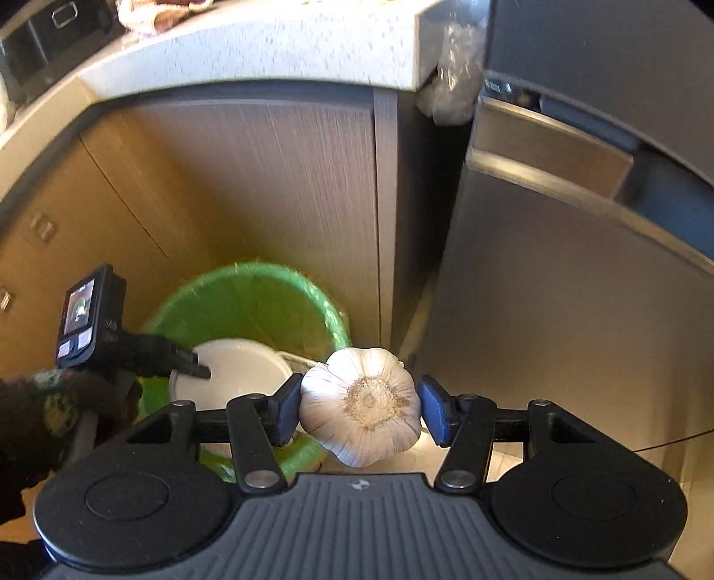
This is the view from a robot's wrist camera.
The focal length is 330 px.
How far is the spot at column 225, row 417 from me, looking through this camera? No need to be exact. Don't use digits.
eight centimetres
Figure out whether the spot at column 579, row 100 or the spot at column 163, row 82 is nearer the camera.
the spot at column 579, row 100
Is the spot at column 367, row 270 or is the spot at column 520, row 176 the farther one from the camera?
the spot at column 367, row 270
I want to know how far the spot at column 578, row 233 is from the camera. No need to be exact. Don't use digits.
fifteen centimetres
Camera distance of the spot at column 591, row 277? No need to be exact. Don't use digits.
seventeen centimetres
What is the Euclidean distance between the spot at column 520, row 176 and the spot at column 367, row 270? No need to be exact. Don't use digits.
thirty centimetres
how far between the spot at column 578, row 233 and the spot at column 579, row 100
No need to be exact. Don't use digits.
seven centimetres
